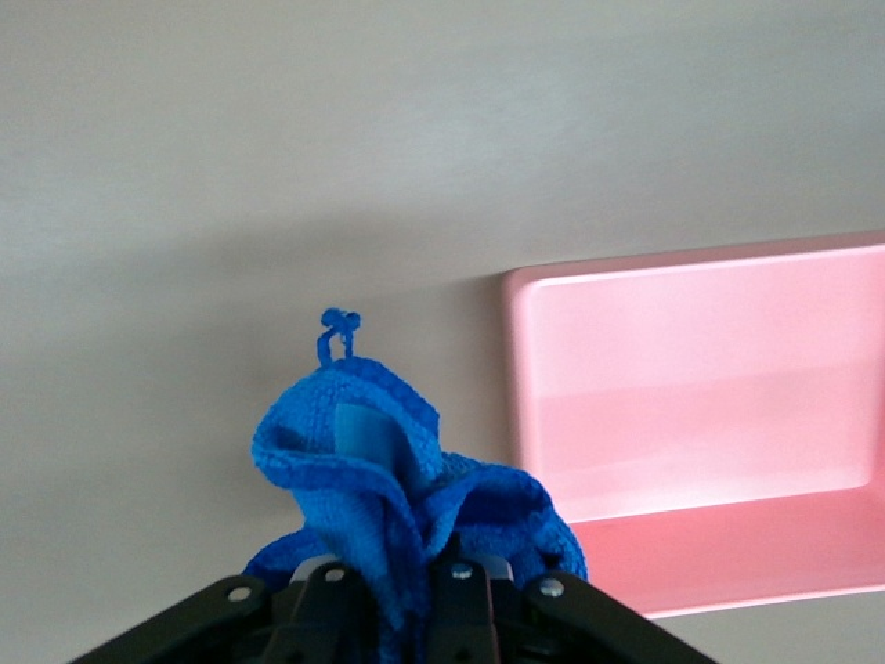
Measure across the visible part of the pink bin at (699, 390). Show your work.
Physical span ≈ 25.2 cm
Opposite edges: (692, 250), (727, 607)
Apparent span = √((727 - 692)² + (607 - 250)²) = 359 px
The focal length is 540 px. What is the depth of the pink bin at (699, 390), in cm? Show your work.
Distance from the camera = focal length · physical span / apparent span = 540 · 25.2 / 359 = 37.9 cm
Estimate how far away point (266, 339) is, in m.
0.384
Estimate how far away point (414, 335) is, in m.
0.390
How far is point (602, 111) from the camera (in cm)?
35.5
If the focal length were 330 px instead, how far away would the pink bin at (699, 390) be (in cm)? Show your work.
Distance from the camera = focal length · physical span / apparent span = 330 · 25.2 / 359 = 23.2 cm
